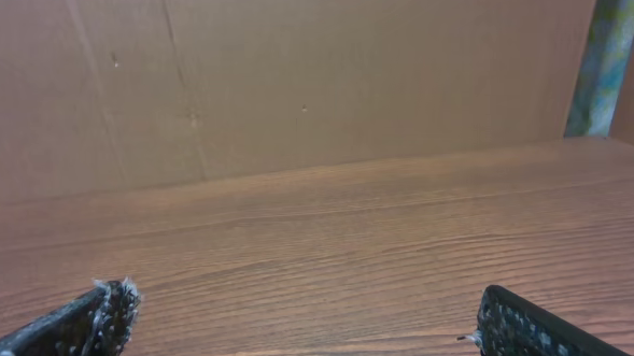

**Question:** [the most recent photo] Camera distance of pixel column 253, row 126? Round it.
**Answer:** 0.61 m

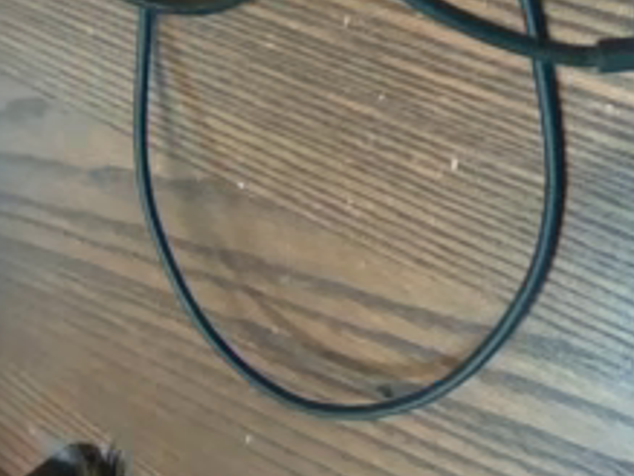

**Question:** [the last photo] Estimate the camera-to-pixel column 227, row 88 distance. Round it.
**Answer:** 0.24 m

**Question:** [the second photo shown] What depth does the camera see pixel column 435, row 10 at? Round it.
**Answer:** 0.18 m

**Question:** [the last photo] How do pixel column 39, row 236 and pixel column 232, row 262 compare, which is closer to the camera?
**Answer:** Pixel column 232, row 262

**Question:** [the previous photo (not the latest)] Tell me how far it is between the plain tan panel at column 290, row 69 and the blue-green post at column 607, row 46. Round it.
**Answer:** 0.55 m

